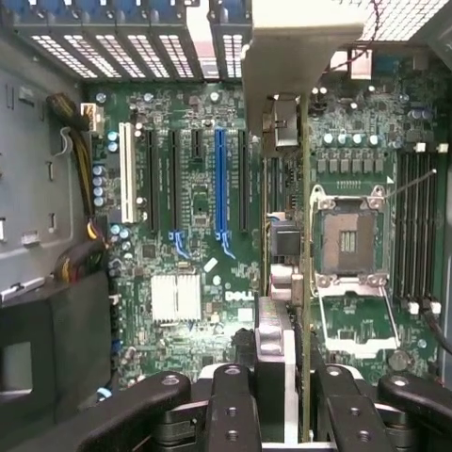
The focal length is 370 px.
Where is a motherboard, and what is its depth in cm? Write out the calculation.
Position in the image: (190, 198)
Opposite edges: (108, 231), (443, 215)
Span in pixels = √((443 − 108)² + (231 − 215)²) = 335 px
Actual span ≈ 30.7 cm
Depth = focal length × actual span / span in pixels = 370 × 30.7 / 335 = 33.9 cm
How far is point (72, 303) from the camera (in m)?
0.256
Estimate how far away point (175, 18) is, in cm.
21.9
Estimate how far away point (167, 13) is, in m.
0.217
